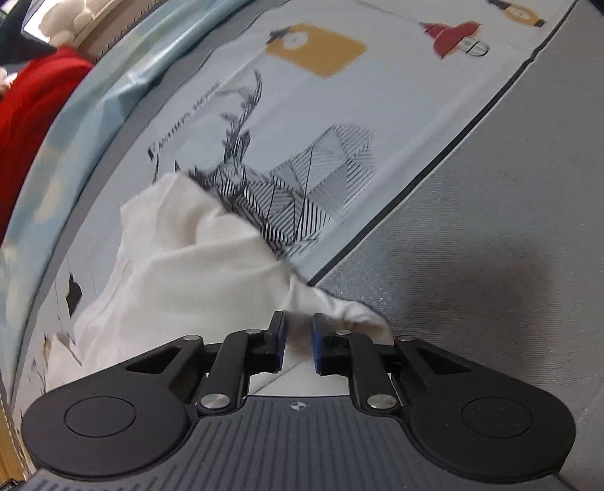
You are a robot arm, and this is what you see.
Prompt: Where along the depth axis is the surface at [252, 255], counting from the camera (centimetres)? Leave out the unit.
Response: 17.7

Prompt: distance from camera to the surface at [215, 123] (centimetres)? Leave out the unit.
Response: 26.7

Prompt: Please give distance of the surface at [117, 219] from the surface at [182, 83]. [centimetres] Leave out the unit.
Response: 20.8

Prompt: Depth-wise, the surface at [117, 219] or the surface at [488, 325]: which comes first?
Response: surface at [488, 325]

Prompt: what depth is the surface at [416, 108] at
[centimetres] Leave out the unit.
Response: 18.5

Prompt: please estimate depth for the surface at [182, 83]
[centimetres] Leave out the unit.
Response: 32.3

